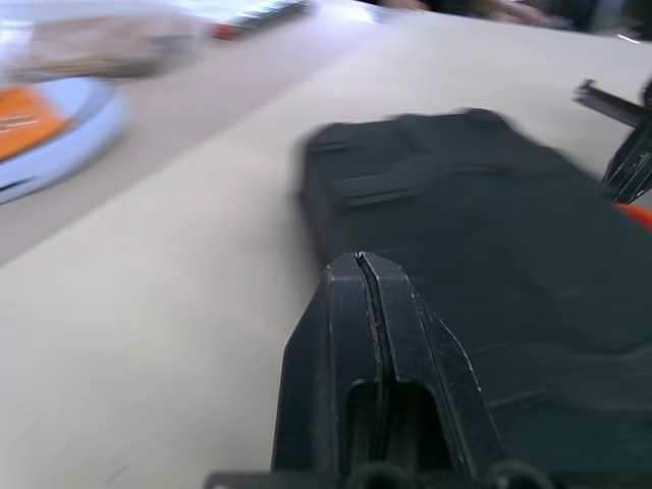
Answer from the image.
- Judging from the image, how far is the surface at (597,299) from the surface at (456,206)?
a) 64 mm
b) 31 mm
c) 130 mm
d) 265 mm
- a) 64 mm
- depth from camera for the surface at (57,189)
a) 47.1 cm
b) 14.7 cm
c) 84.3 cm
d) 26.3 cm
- d) 26.3 cm
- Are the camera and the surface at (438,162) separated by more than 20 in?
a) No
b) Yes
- a) No
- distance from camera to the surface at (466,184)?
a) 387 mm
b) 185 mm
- b) 185 mm
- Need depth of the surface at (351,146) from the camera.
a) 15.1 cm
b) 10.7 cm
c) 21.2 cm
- c) 21.2 cm
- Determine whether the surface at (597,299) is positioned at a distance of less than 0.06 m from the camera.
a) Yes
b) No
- b) No
